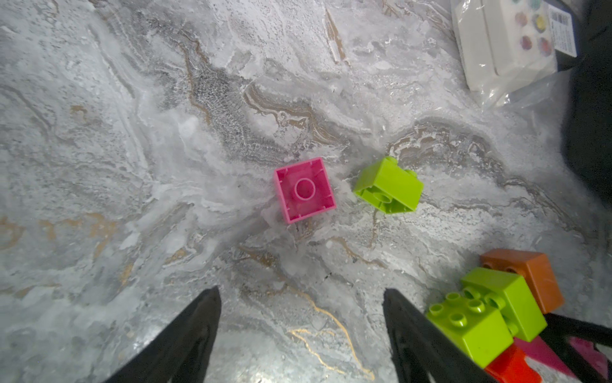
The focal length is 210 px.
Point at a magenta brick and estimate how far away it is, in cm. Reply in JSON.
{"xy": [304, 192], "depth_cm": 14.0}
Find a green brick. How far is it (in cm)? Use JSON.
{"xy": [502, 289], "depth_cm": 13.8}
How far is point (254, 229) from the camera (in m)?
0.14
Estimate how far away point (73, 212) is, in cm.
12.5
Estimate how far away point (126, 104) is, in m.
0.14
